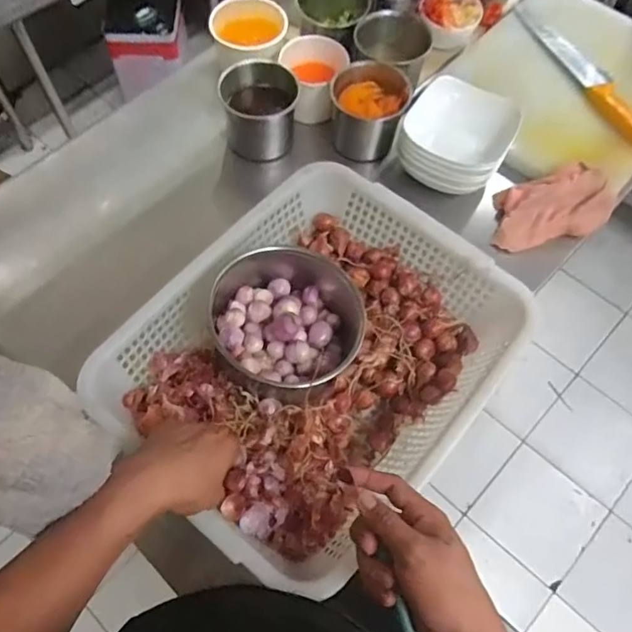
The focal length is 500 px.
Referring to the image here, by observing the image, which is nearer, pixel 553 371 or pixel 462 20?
pixel 462 20

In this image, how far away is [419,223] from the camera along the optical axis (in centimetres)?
63.8

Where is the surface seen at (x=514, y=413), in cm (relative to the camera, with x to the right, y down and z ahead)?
(61.0, 30.8, 156.4)

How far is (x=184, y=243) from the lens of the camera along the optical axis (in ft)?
2.560

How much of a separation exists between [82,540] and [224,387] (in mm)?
261

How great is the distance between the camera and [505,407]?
5.167ft

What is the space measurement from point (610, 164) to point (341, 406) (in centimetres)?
58.8

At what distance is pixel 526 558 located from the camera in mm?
1347

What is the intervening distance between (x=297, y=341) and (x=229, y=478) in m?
0.176

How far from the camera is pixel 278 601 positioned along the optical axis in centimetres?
39.8

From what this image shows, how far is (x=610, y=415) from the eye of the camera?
1.499 metres

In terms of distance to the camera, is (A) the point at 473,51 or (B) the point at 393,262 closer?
(B) the point at 393,262

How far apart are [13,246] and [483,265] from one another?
0.649m

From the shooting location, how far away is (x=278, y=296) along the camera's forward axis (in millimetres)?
633

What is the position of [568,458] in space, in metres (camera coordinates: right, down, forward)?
(0.744, 0.427, 1.485)

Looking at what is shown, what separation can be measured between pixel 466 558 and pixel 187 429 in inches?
10.31

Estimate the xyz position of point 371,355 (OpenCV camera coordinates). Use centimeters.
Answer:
(6.8, 5.2, 62.9)

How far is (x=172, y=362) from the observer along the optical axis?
0.581 metres

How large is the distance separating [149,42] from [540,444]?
67.65 inches

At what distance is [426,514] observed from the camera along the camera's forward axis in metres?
0.392

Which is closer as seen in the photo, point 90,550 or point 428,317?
point 90,550

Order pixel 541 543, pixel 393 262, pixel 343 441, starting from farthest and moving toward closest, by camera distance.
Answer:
pixel 541 543 → pixel 393 262 → pixel 343 441

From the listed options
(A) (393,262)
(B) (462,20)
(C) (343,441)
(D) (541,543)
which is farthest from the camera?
(D) (541,543)
